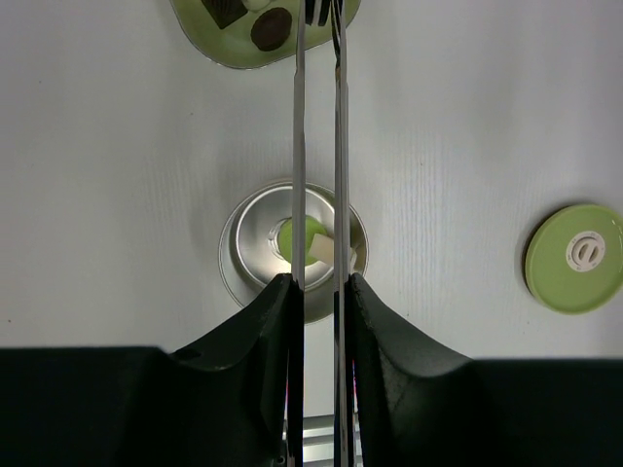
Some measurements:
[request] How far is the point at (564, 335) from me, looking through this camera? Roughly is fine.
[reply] Relative to the camera, the point at (564, 335) sits at a depth of 41 cm.
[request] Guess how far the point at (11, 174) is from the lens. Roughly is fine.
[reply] The point at (11, 174) has a depth from the camera of 32 cm.
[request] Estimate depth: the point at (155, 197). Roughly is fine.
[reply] From the lens, the point at (155, 197) is about 33 cm away.
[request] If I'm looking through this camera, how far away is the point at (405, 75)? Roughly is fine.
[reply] The estimated depth of the point at (405, 75) from the camera is 34 cm.
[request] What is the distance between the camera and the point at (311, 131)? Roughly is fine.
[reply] The distance from the camera to the point at (311, 131) comes out to 34 cm.
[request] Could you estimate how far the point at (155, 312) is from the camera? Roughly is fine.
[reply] The point at (155, 312) lies at roughly 35 cm from the camera.
